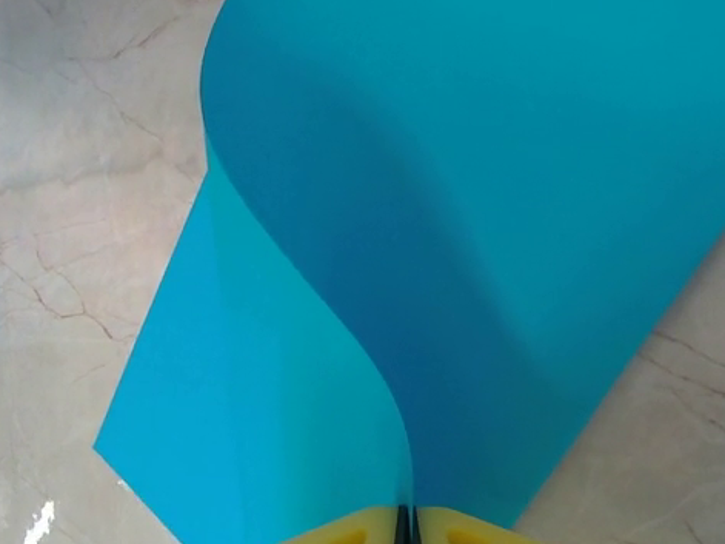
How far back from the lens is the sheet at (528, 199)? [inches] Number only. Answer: 3.9
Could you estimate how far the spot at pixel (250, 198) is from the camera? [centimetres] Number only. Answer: 12.9
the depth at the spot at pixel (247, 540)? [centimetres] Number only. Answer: 13.3
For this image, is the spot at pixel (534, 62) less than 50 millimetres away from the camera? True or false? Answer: false
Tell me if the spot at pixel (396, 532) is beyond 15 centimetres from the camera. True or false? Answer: false
